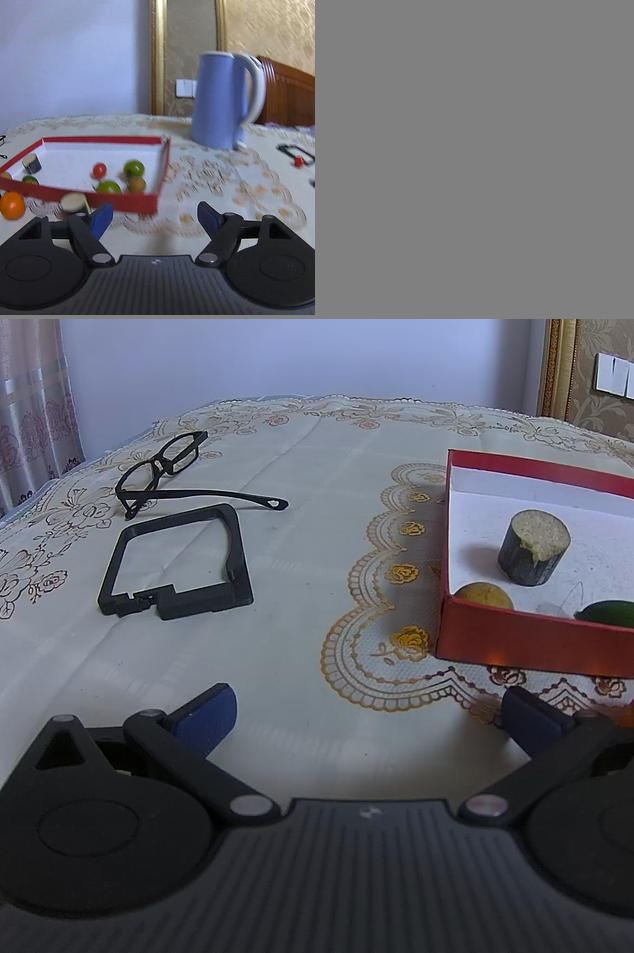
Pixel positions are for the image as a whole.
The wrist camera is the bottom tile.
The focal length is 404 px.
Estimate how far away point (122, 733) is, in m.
0.082
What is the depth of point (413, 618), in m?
0.195
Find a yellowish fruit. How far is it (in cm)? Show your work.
Pixel: (484, 594)
Edge pixels: (458, 589), (510, 598)
Span in pixels = sqrt((510 - 458)^2 + (598 - 589)^2) = 53 px
Real span: about 2.3 cm
Distance = focal length * real span / span in pixels = 404 * 2.3 / 53 = 17.5 cm
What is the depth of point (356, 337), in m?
0.767
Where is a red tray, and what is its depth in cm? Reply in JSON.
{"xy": [597, 648], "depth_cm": 15.0}
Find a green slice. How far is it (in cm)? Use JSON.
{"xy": [619, 616], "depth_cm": 15.8}
